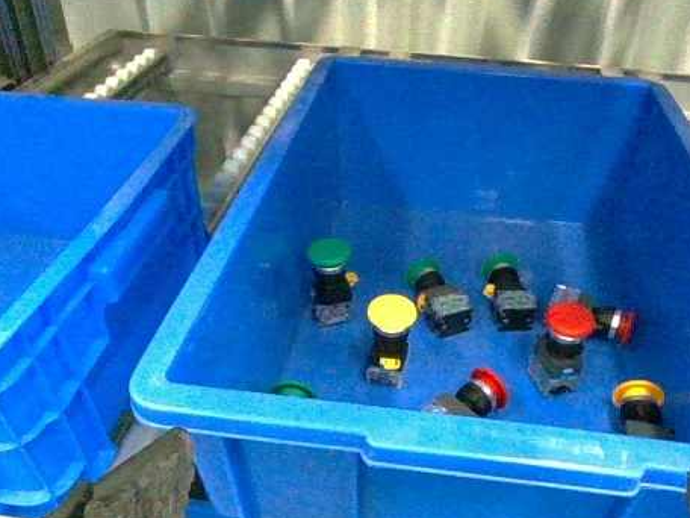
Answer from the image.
Do you know how wide the yellow button seen at x=392, y=312 is? Answer: roughly 4.0 cm
Do you know how wide the red button seen at x=571, y=320 is? Answer: roughly 3.9 cm
what depth is the red button seen at x=571, y=320 at Answer: roughly 49.2 cm
Which is nearer in depth, the yellow button seen at x=392, y=312 or the large blue crate seen at x=584, y=176? Answer: the yellow button
